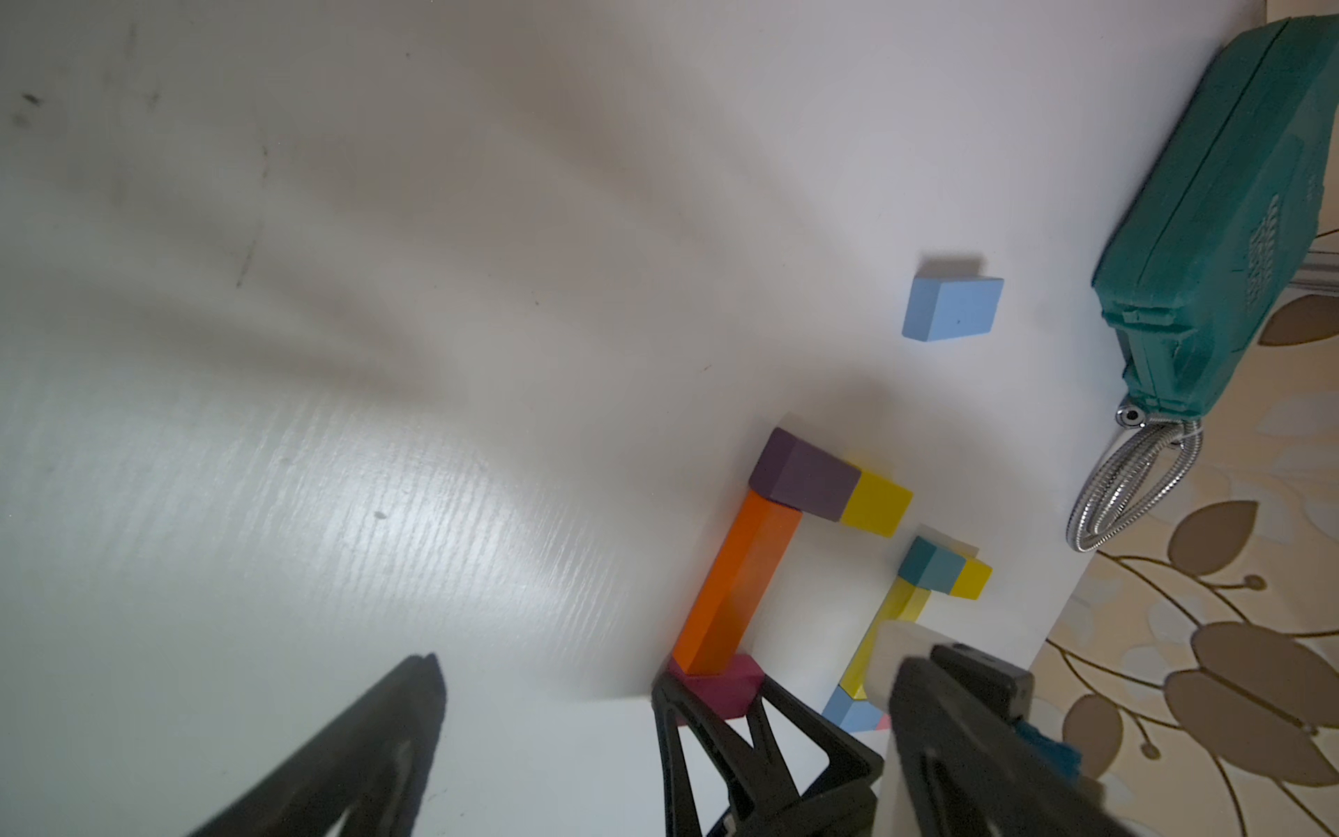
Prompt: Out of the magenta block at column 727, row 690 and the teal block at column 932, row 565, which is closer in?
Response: The magenta block is nearer.

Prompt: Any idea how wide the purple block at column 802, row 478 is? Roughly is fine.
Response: My estimate is 1 inch.

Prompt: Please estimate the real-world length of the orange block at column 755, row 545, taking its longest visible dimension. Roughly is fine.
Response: 4 inches end to end.

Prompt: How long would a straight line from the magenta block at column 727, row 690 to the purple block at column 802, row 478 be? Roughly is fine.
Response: Around 4 inches, point to point.

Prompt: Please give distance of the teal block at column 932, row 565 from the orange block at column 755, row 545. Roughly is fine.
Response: Around 7 inches.

